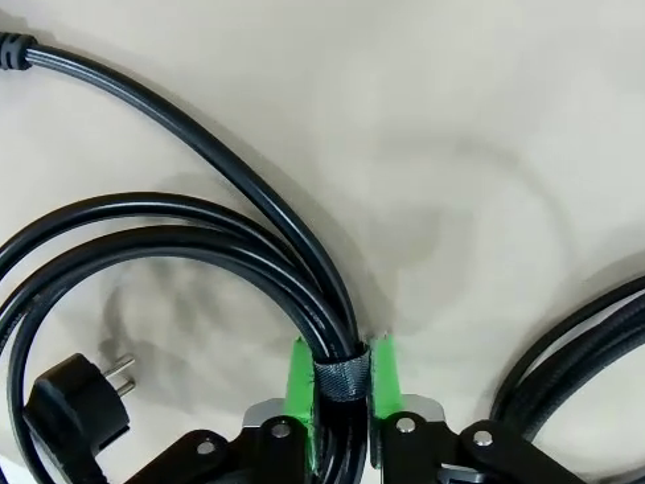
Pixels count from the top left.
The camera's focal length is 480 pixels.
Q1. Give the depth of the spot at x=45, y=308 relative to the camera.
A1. 14.2 cm from the camera.

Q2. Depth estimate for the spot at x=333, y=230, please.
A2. 13.8 cm, roughly.

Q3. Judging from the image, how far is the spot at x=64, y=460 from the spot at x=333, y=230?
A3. Looks like 12.2 cm.

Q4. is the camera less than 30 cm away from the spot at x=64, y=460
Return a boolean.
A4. True

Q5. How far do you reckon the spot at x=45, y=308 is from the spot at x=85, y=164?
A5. They're about 5.0 cm apart.

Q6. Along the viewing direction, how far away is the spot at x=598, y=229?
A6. The camera is 12.7 cm from the spot at x=598, y=229.

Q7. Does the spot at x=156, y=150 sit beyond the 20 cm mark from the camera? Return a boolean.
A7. False

